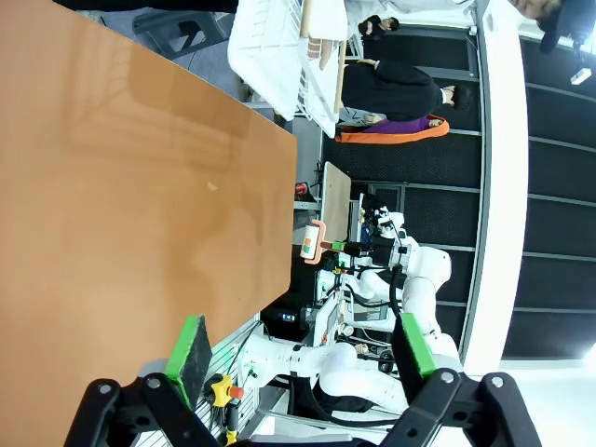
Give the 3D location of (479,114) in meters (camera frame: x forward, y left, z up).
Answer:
(3.179, -1.981, 1.250)

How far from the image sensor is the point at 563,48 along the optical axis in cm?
266.5

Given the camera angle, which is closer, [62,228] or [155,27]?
[62,228]

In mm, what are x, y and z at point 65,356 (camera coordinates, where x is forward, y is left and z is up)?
(351, 308, -169)

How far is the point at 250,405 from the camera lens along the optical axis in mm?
1240

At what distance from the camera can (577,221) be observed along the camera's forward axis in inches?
112.09

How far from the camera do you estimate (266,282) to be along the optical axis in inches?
42.03

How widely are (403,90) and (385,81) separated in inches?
5.30

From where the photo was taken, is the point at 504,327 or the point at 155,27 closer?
the point at 155,27

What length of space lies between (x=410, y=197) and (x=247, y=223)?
2.955 m

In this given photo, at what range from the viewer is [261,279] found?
102.0 centimetres

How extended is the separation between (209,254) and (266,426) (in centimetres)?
106.4

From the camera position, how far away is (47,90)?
30.0 centimetres

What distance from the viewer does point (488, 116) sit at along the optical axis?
119.68 inches

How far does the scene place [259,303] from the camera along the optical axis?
1.011 m

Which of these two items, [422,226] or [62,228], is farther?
[422,226]

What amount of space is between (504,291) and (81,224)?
3.725 meters

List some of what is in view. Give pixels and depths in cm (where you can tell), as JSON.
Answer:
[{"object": "table", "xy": [113, 186], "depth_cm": 43.5}, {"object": "basket", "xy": [280, 47]}]
